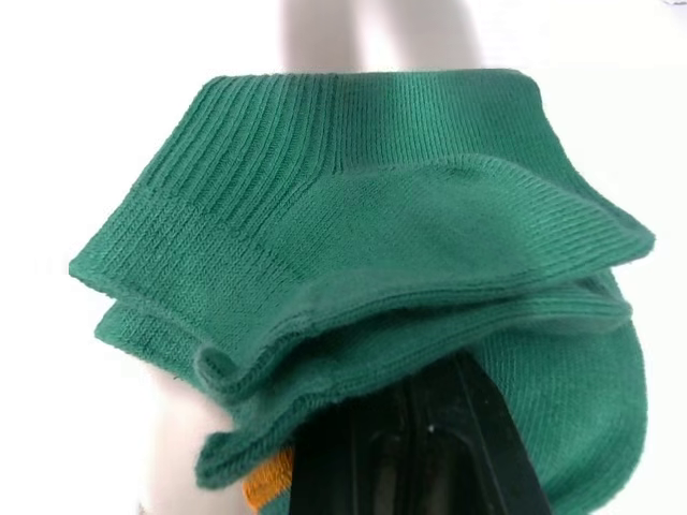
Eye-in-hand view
Compute the norm of the vector from the spot at 390,378 to the spot at 365,132. Use millimeters.
73
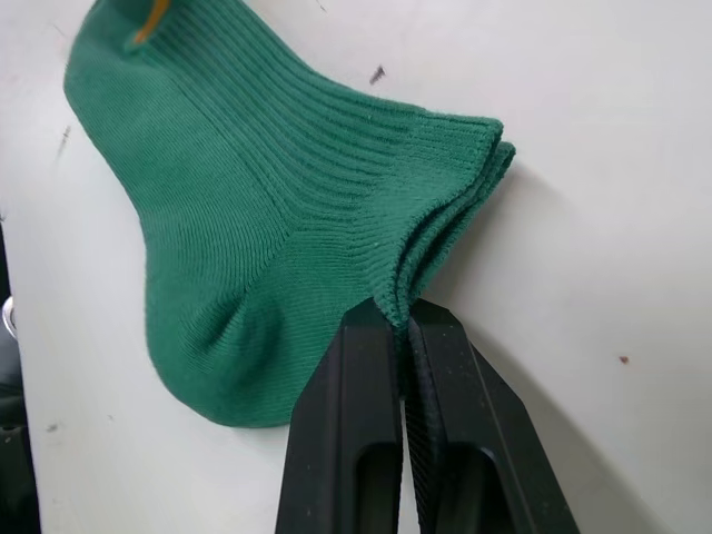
Compute the norm of the vector from the spot at 147,237 to the cuff located at 445,168. Use millimeters.
100
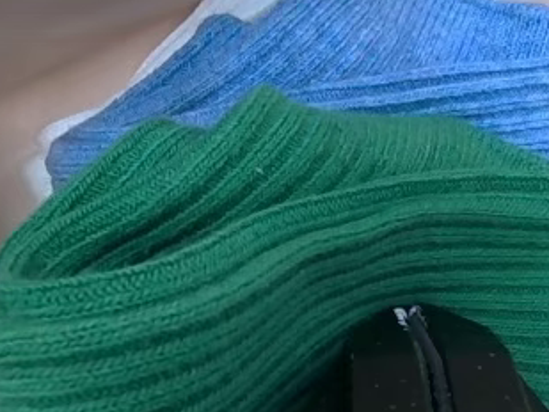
Compute the norm of the vector from the spot at 505,238 to the green socks located at 230,295. Use millimeters.
43
